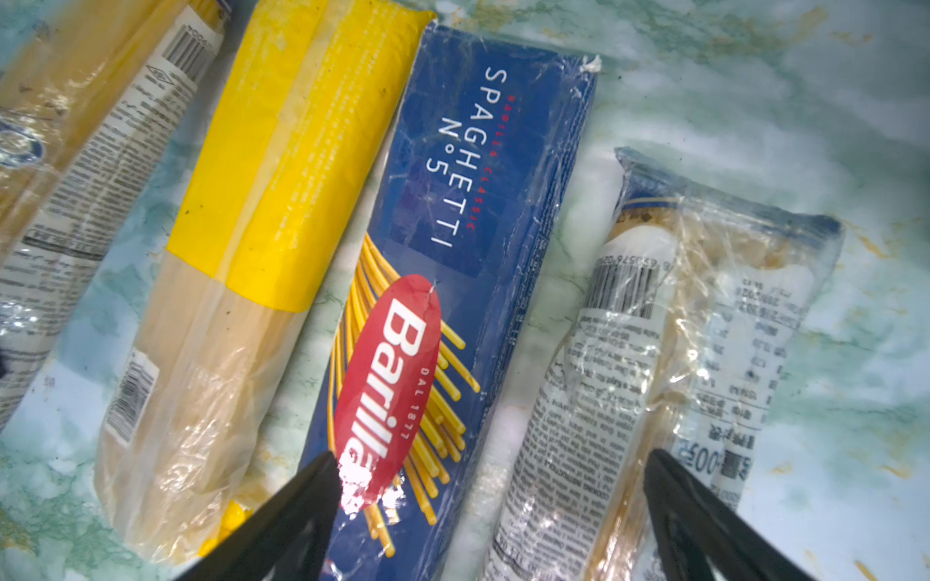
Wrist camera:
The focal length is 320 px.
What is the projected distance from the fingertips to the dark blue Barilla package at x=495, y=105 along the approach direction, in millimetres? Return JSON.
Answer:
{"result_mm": 80}
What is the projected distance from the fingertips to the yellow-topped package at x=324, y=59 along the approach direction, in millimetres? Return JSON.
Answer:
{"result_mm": 112}
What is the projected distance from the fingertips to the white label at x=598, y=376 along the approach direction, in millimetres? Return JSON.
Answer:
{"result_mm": 28}
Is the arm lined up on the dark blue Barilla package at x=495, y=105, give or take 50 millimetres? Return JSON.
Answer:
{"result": false}
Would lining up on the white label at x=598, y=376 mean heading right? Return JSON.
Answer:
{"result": true}
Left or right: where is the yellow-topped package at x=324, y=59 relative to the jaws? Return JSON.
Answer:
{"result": "left"}
